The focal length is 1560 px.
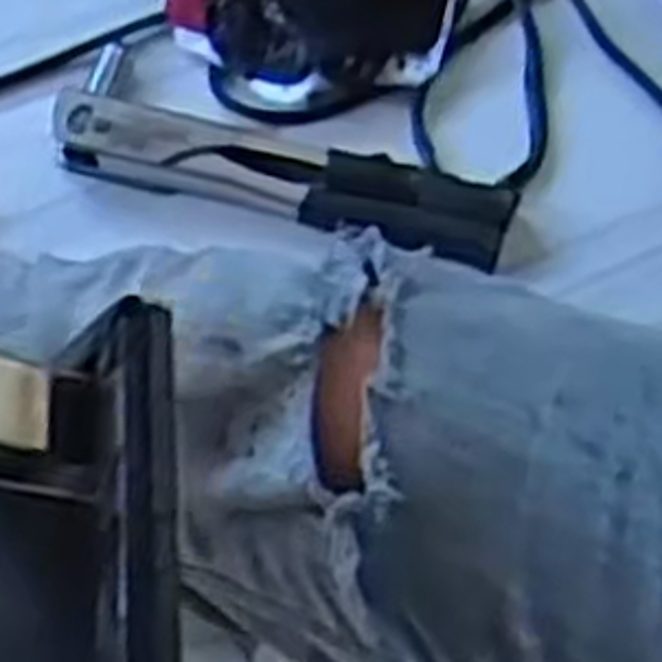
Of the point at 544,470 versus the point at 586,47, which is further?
the point at 586,47

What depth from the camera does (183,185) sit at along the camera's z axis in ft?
2.656

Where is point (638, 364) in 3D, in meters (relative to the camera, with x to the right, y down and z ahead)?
(0.110, 0.011, 0.577)

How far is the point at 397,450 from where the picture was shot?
1.721ft

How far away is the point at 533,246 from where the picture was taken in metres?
0.816

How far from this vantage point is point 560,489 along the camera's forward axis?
535 mm

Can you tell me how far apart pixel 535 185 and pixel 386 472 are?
34.3 cm

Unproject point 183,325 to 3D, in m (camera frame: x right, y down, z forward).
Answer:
(-0.050, -0.002, 0.528)

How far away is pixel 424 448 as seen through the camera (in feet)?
1.728

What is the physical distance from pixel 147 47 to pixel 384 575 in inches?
16.74

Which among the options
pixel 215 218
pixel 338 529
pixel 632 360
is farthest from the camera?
pixel 215 218

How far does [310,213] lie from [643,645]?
0.333 m

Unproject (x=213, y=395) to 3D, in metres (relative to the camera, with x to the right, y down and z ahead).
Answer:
(-0.039, 0.021, 0.524)

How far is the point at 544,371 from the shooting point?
0.553 metres

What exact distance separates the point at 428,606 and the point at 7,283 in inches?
7.72

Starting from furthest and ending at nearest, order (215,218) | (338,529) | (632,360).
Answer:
(215,218) → (632,360) → (338,529)

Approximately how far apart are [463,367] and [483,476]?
0.122 feet

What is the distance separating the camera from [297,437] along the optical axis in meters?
0.520

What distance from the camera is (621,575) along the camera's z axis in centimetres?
53.5

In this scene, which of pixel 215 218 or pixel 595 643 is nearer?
pixel 595 643

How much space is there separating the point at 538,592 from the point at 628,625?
0.103 feet

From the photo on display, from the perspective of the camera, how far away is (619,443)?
54.3 cm
